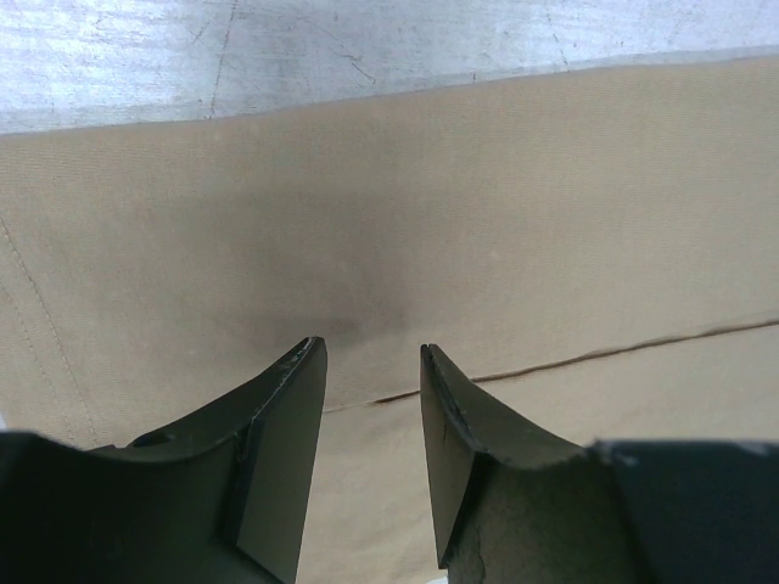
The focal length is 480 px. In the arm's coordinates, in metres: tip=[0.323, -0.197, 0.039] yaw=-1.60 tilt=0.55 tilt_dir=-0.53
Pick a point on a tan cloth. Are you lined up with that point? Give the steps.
Tan cloth: pixel (517, 224)
Where the gripper would land: (354, 319)
Gap right in the picture ≈ 0.060 m
Gap up in the picture ≈ 0.032 m
Picture right, in the arm's axes = (cos(yaw), sin(yaw)) = (cos(-1.60), sin(-1.60)) = (-0.029, -1.000)
Picture up, in the arm's axes = (-sin(yaw), cos(yaw)) = (1.000, -0.029)
Move = gap right * picture right + gap up * picture up = 0.060 * (-0.029, -1.000) + 0.032 * (1.000, -0.029) = (0.030, -0.061) m
Target = tip + move = (0.323, -0.197) + (0.030, -0.061) = (0.353, -0.258) m
Distance to move = sqrt(0.030^2 + (-0.061)^2) = 0.068 m
Lined up (within 0.02 m)? 0.068 >= 0.02, so no
